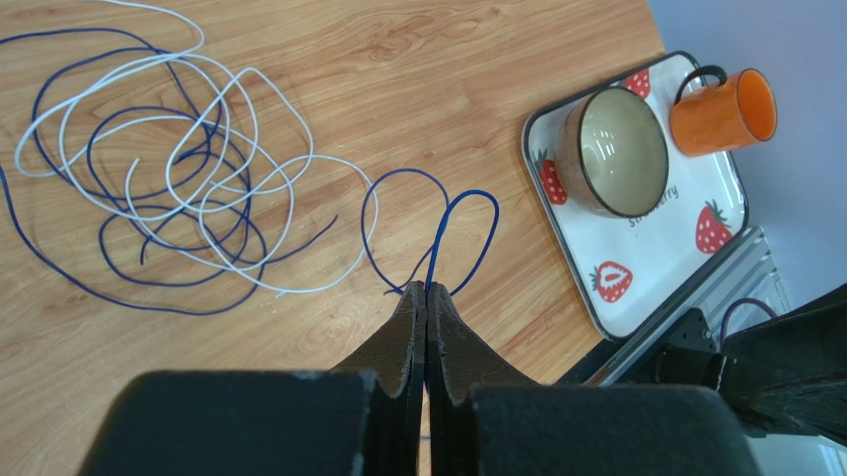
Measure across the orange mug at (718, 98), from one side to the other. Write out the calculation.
Real size: about 10.0 cm
Edge pixels: (712, 65), (729, 148)
Apparent size = sqrt((729 - 712)^2 + (148 - 65)^2) = 85 px
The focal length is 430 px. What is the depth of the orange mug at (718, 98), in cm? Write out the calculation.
Depth = focal length * real size / apparent size = 430 * 10.0 / 85 = 50.6 cm
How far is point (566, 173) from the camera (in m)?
0.417
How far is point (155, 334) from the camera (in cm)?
28.4
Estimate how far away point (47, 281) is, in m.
0.261
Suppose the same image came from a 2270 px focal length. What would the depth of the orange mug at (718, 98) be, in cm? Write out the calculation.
Depth = focal length * real size / apparent size = 2270 * 10.0 / 85 = 267.1 cm
